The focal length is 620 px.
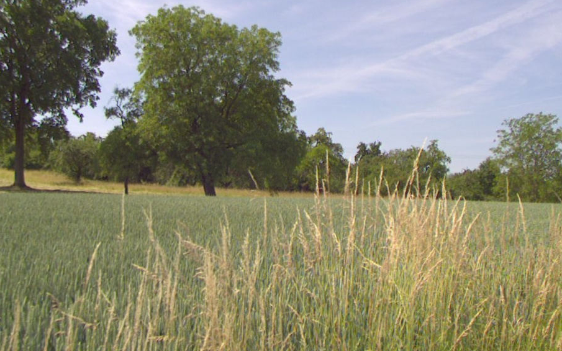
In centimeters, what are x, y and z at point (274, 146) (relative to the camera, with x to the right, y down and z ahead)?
(-64, -224, 4961)

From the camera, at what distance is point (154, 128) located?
45.1 metres

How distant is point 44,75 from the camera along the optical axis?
49.2 metres

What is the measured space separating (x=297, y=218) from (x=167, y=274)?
7644mm

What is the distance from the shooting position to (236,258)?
217 inches

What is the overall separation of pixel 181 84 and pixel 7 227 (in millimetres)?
40931

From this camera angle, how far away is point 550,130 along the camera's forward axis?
7896 centimetres

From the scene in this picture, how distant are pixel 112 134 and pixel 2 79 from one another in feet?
35.2

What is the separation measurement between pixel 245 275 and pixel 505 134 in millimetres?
80850

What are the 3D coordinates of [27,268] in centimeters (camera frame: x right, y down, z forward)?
(-210, 74, 489)

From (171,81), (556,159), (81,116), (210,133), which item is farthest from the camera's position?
(556,159)

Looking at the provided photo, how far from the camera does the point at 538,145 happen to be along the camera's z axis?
75.9m

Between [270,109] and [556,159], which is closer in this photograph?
[270,109]

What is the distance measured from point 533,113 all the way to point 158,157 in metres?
53.5

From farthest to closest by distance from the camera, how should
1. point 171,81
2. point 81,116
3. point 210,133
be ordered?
point 81,116 > point 210,133 > point 171,81

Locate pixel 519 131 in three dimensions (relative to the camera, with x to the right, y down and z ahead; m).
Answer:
(29.35, -5.19, 79.96)

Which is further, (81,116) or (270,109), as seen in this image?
(81,116)

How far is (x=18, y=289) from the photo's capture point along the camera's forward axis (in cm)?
403

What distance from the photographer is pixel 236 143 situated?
49.4m

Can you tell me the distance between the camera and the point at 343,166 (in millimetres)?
75933

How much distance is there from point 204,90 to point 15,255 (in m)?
40.2

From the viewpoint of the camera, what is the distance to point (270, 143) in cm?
4946

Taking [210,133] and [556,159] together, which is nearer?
[210,133]
